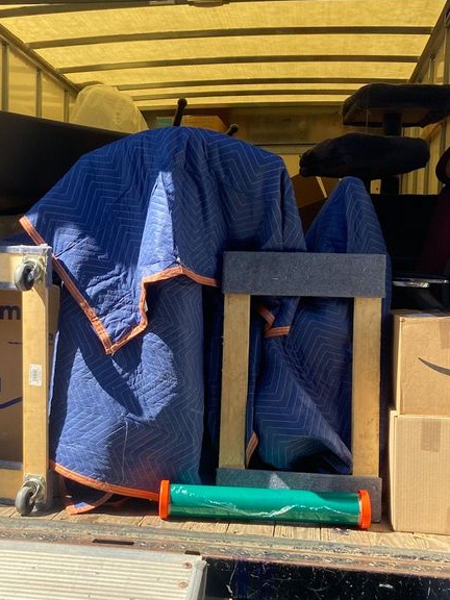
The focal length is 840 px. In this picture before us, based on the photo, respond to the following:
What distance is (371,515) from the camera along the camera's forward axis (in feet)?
7.23

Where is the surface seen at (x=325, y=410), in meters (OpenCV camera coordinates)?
(0.28, 0.32, 2.41)

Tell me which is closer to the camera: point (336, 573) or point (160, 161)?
point (336, 573)

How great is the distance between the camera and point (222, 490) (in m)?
2.19

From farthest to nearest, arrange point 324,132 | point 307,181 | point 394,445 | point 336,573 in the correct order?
point 324,132, point 307,181, point 394,445, point 336,573

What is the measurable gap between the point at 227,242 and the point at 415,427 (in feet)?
2.39

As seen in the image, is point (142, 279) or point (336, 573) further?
point (142, 279)

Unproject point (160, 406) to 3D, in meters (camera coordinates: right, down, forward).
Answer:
(-0.17, 0.29, 2.25)

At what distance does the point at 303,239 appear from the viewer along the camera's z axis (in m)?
2.53

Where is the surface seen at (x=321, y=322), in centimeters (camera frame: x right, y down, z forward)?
(27, 6, 241)

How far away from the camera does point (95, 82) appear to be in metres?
5.95

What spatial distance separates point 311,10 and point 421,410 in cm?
324

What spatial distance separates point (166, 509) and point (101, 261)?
705mm

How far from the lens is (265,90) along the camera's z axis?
5.91 meters

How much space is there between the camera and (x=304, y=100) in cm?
593

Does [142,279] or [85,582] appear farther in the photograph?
[142,279]

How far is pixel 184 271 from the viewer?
2227 mm

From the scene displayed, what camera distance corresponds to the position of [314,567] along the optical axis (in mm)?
1829

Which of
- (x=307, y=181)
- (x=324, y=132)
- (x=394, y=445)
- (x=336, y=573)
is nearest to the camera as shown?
(x=336, y=573)

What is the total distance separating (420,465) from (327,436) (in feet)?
0.90

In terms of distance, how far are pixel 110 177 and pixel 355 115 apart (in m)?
2.48

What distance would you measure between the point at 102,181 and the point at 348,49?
3383mm

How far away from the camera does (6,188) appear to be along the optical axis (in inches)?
131
